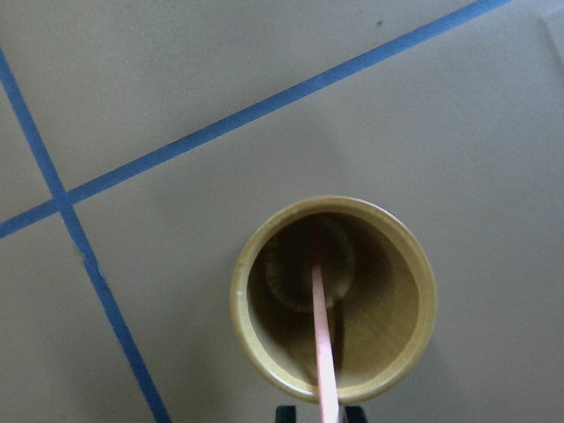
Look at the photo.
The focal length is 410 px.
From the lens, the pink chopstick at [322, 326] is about 19.8cm away.
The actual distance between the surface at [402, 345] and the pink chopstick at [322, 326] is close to 4.2cm.
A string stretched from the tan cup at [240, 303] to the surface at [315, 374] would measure 5.1cm.
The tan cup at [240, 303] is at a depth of 16.3cm.
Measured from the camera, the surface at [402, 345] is 16.9cm away.
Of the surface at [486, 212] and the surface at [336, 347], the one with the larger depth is the surface at [486, 212].
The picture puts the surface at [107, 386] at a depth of 28.8cm.
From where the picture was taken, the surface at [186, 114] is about 29.0cm away.
